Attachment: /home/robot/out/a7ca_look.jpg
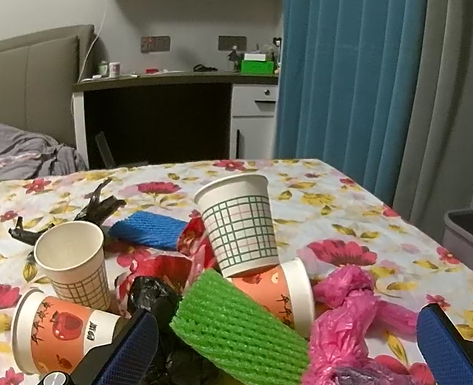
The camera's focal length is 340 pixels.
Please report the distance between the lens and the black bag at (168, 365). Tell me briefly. About 201 mm.
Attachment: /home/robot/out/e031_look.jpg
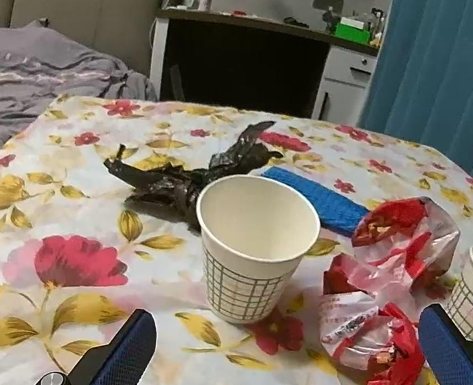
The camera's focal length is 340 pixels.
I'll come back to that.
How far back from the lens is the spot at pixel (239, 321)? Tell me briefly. 208 mm from the camera.
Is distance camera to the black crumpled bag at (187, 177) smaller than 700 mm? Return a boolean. True
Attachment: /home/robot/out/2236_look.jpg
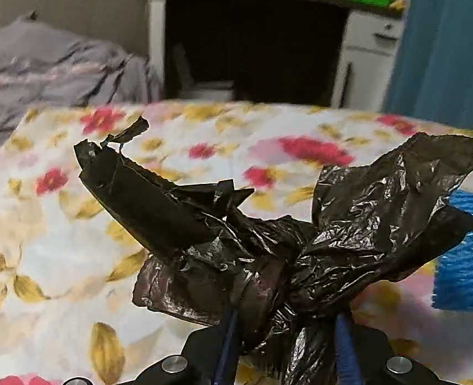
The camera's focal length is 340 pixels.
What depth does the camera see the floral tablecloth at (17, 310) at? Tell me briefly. 187 mm, roughly.
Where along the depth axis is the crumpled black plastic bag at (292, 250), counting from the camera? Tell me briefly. I'd say 119 mm.
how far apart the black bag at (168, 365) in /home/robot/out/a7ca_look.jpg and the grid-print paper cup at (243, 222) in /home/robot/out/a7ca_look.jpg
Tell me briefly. Somewhere around 127 mm.
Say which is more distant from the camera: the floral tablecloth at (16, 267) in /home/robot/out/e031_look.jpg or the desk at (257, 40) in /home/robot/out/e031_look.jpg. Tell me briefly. The desk is further.
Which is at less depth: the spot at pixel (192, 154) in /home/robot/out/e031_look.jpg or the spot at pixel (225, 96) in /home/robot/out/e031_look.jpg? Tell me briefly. It's the spot at pixel (192, 154) in /home/robot/out/e031_look.jpg.
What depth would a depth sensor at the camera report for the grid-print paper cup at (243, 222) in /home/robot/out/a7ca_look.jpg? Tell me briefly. Maybe 273 mm.
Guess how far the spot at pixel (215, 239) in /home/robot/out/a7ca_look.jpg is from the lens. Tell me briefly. Looks like 279 mm.
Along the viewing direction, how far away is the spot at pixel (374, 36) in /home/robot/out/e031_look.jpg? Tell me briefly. Roughly 1470 mm.
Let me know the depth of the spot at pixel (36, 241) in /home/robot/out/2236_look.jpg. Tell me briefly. Around 241 mm.
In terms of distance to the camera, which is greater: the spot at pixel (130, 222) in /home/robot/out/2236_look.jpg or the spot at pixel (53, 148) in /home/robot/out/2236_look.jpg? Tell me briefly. I think the spot at pixel (53, 148) in /home/robot/out/2236_look.jpg.
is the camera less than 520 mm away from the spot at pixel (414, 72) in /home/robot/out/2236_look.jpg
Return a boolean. False
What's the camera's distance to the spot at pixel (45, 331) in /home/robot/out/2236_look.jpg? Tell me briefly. Depth: 177 mm.
